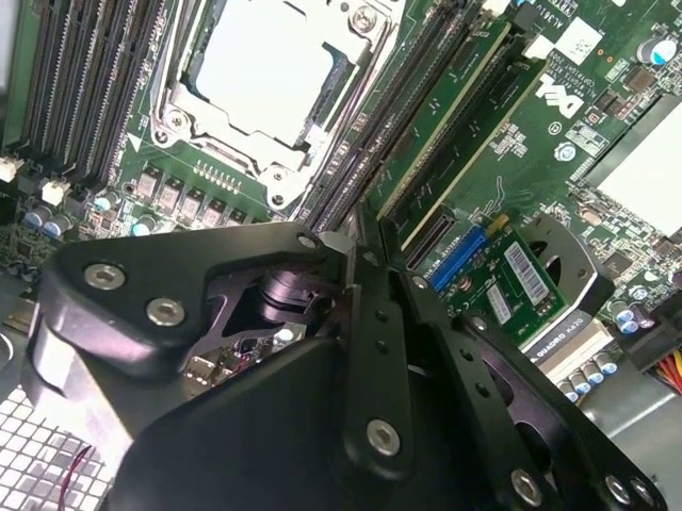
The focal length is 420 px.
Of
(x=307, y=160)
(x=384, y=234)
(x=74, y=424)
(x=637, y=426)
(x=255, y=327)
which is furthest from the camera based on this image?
(x=637, y=426)

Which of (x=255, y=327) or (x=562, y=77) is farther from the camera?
(x=562, y=77)

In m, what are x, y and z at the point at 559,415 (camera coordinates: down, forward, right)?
(0.037, 0.096, 0.050)

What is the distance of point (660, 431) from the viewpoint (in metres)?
0.20

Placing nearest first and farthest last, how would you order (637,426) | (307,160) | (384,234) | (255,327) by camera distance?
1. (255,327)
2. (384,234)
3. (307,160)
4. (637,426)

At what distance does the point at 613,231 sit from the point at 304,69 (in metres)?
0.15

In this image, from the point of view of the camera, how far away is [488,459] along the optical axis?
0.07 m

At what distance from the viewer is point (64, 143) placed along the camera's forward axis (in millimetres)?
181

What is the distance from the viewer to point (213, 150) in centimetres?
17.9

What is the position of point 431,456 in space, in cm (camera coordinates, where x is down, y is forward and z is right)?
(3.6, 7.4, 1.6)

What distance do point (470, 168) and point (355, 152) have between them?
0.163ft

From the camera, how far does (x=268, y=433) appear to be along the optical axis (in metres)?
0.07

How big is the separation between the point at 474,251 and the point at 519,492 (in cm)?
13.4

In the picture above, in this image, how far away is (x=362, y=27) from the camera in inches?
5.94

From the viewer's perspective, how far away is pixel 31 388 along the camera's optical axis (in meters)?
0.08

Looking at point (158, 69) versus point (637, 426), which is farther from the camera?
point (637, 426)

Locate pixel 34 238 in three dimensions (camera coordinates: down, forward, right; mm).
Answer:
(-7, 212, -155)

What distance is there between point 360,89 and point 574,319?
11.2 cm

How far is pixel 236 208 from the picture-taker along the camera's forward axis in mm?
196

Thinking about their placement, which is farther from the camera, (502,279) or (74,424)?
(502,279)

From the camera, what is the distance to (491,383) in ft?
0.30

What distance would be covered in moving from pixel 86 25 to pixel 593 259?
19.9 cm

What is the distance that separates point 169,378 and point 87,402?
1.3 centimetres
